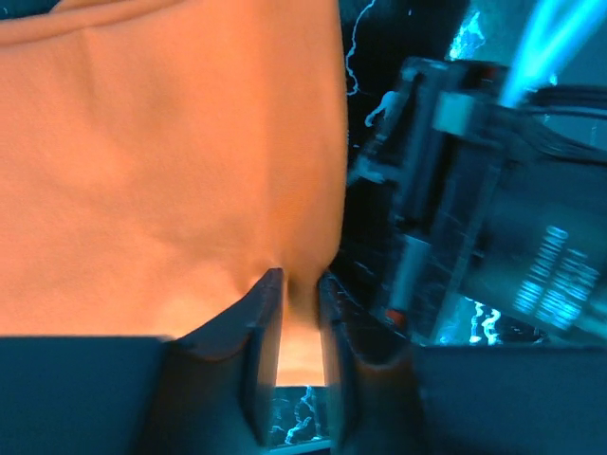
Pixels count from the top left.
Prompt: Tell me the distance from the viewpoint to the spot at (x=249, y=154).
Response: 14.9 centimeters.

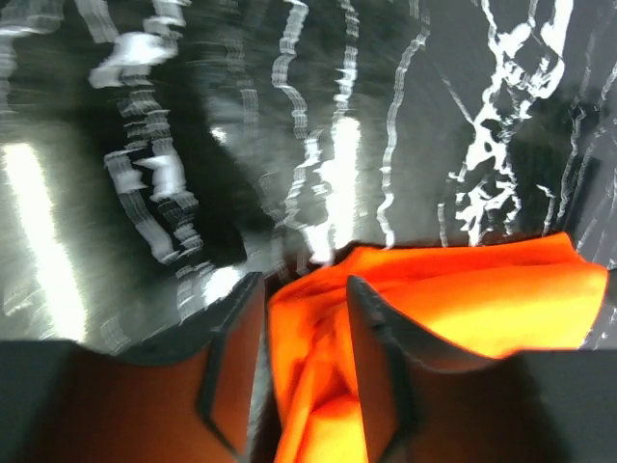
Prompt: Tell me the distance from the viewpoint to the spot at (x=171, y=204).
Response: 13.5 centimeters.

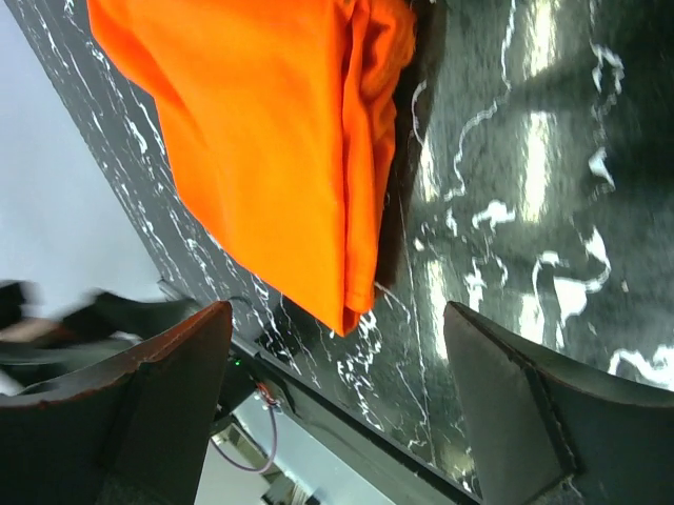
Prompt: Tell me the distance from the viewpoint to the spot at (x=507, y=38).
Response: 14.2 centimeters.

